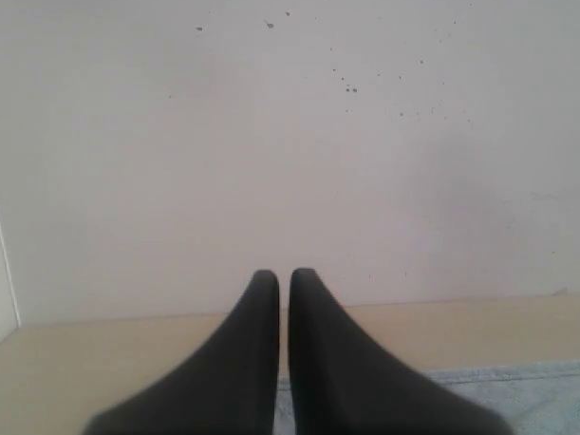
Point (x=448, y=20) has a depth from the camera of 0.598 m.
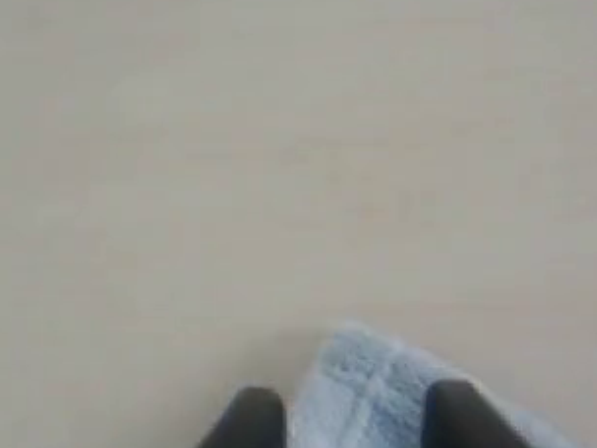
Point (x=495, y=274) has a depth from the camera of 0.299 m.
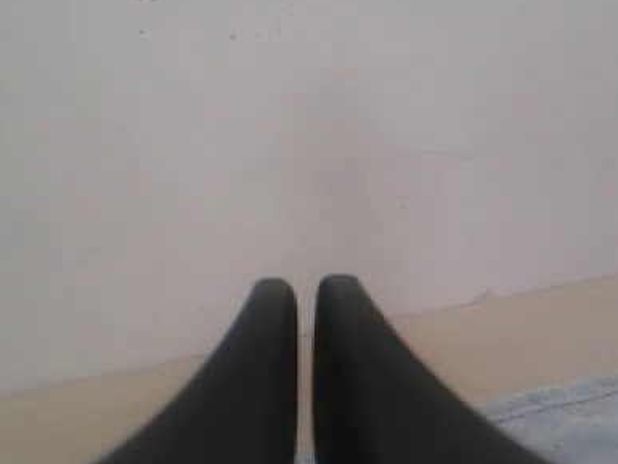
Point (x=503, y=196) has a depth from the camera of 0.737 m.
